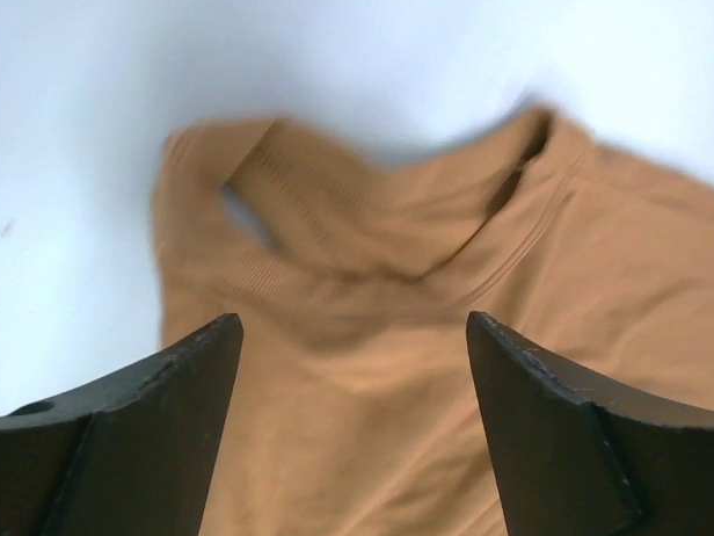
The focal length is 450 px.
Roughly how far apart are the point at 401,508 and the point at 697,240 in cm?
21.6

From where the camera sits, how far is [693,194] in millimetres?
237

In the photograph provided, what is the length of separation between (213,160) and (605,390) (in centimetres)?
15.5

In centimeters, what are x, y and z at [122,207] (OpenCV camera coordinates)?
(-9.3, -2.4, 17.8)

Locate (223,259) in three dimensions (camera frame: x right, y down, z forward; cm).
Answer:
(-5.6, -0.4, 19.0)

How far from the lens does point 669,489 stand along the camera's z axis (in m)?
0.056

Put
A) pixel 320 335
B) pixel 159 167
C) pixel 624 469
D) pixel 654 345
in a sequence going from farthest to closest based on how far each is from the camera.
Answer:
pixel 654 345 → pixel 320 335 → pixel 159 167 → pixel 624 469

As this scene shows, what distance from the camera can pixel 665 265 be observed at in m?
0.243

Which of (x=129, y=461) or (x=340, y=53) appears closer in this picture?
(x=129, y=461)

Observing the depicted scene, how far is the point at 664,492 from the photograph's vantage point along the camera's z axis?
57 millimetres

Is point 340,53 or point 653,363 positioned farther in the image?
point 653,363

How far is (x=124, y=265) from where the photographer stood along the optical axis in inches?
7.23

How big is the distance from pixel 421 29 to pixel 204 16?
8.6 cm

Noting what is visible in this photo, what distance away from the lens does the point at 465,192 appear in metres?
0.208

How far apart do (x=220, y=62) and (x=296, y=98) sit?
31mm

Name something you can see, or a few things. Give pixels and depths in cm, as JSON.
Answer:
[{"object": "neckline", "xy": [446, 238], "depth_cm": 21.3}]

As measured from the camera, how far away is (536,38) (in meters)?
0.200

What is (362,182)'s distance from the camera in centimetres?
19.5
